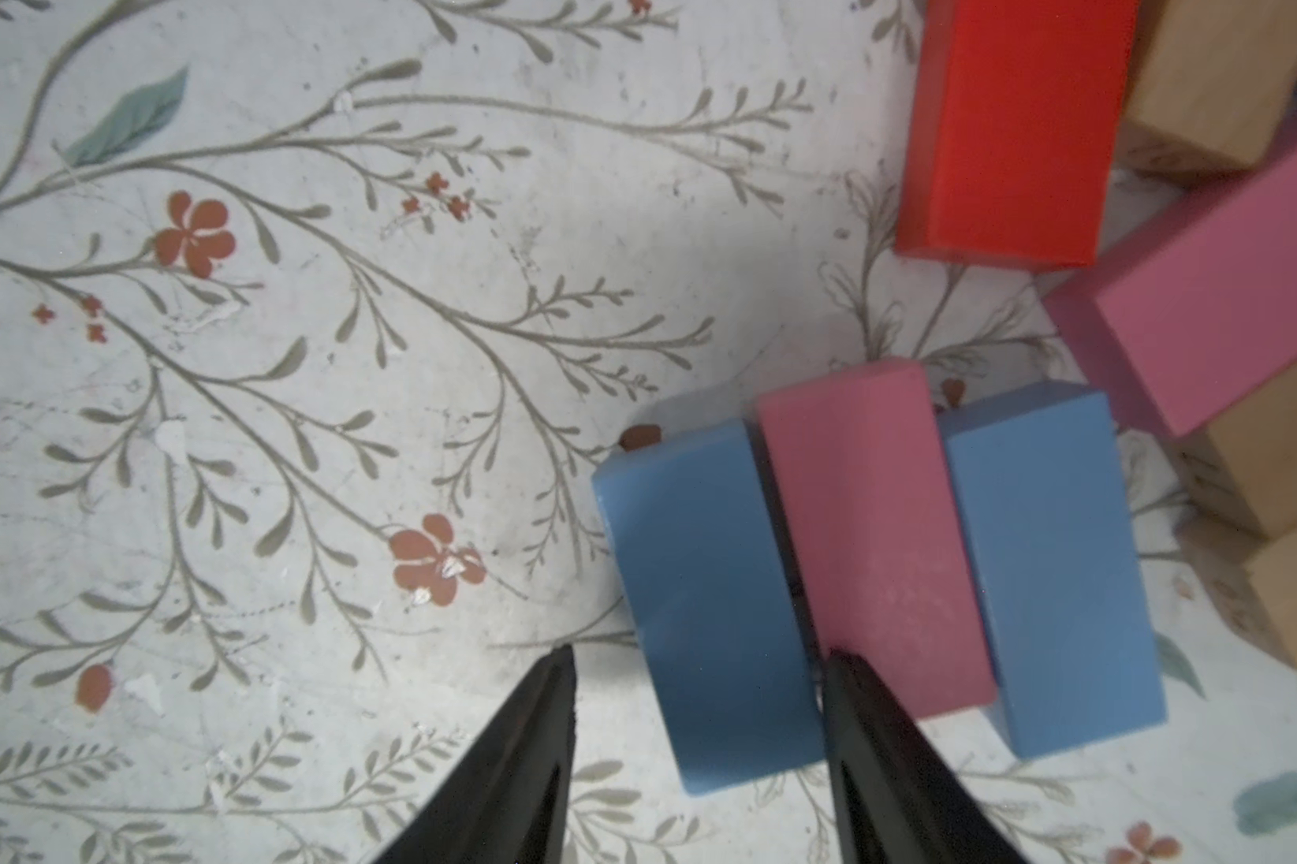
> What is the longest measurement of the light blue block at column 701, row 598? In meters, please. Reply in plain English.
Measured along its longest side, the light blue block at column 701, row 598 is about 0.062m.
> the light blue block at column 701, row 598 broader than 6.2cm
nope
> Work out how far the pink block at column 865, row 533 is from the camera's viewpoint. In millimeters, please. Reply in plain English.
The distance from the camera to the pink block at column 865, row 533 is 94mm.
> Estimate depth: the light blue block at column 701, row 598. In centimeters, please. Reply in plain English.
The z-distance from the camera to the light blue block at column 701, row 598 is 9.6cm.
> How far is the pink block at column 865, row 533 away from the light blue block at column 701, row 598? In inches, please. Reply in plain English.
The estimated distance from the light blue block at column 701, row 598 to the pink block at column 865, row 533 is 1.2in.
